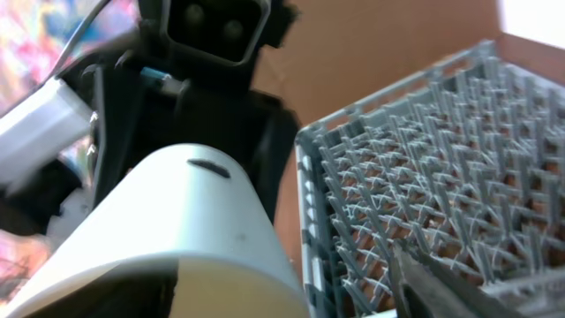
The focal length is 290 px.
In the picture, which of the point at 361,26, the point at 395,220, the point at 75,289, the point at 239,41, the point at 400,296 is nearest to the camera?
the point at 75,289

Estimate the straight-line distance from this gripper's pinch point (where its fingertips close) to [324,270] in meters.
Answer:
0.391

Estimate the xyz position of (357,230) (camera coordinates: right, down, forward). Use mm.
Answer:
(139, 132, 516)

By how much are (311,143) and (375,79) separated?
1.014 feet

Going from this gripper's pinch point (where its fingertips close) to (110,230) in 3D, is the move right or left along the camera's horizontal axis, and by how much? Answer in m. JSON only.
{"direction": "left", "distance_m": 0.045}

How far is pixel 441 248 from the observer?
42.1 cm

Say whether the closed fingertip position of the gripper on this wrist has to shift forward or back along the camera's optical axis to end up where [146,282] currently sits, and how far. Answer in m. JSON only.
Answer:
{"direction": "back", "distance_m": 0.023}

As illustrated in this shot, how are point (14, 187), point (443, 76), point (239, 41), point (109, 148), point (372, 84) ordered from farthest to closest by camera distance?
point (372, 84)
point (443, 76)
point (14, 187)
point (239, 41)
point (109, 148)

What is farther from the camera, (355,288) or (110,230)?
(355,288)

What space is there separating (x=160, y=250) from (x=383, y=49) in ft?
2.797

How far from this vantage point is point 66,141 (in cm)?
27.9

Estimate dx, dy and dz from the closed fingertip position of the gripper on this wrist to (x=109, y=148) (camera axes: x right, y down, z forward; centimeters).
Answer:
(-7.1, -3.9, 2.5)

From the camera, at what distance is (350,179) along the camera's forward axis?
0.613 meters

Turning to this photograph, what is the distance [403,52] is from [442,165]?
0.415 meters

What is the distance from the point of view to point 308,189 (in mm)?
577

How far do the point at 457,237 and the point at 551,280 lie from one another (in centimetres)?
15.8

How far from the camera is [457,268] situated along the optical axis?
38.3 cm

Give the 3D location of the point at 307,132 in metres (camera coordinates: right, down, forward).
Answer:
(0.069, -0.061, 0.713)

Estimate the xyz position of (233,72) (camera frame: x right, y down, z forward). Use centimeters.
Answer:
(-2.6, -4.8, 16.2)

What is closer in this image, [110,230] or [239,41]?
[110,230]

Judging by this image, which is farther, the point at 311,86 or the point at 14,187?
the point at 311,86

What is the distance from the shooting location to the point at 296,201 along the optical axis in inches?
26.89

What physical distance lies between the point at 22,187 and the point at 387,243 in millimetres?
507

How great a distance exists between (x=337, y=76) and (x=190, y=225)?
0.820 meters

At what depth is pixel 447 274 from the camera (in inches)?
2.77

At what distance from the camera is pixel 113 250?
67 mm

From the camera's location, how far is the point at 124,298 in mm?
64
